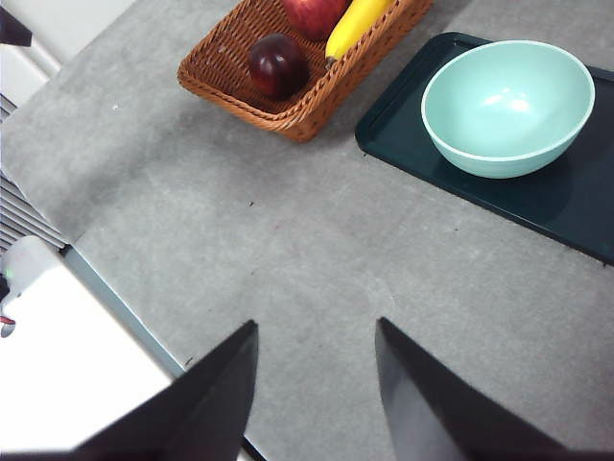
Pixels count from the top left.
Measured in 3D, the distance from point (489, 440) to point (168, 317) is 37.0 centimetres.
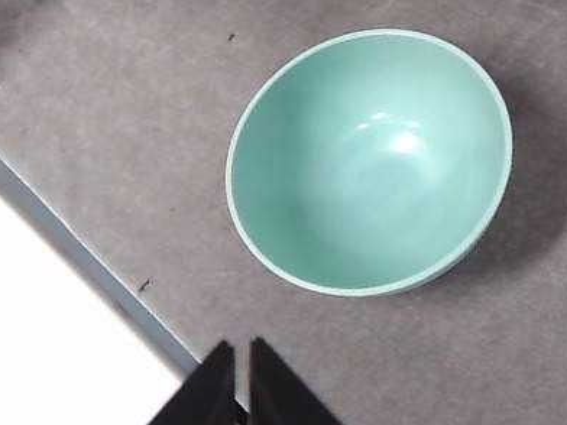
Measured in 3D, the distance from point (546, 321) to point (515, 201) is 5.5 centimetres.
